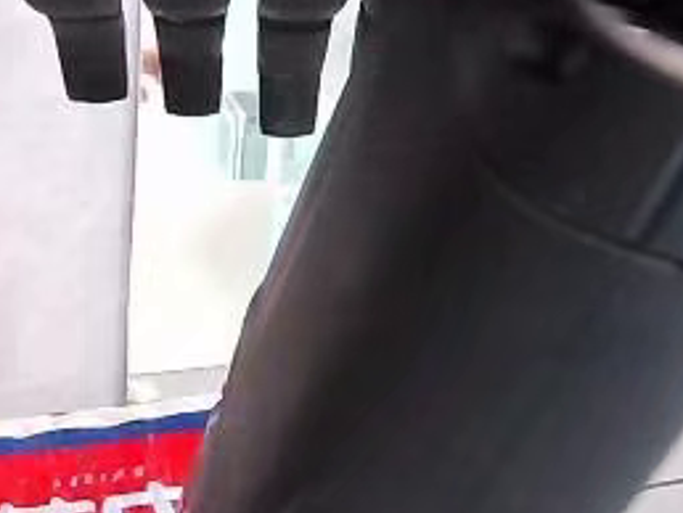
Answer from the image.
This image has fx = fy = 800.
[request] Are the camera and point (522, 485) separated by more than 10 cm? Reply YES or NO.
[reply] NO
[request] Point (517, 289) or point (138, 215): which one is farther away from the camera?
[reply] point (138, 215)
[request] Next: point (665, 85) or point (30, 234), which is closer to the camera?
[reply] point (665, 85)
[request] Depth of point (3, 323) from the viewer (cm)? Digits only.
[reply] 70.0
[request] Depth reading at point (75, 122) (cm)? Digits only.
[reply] 64.1
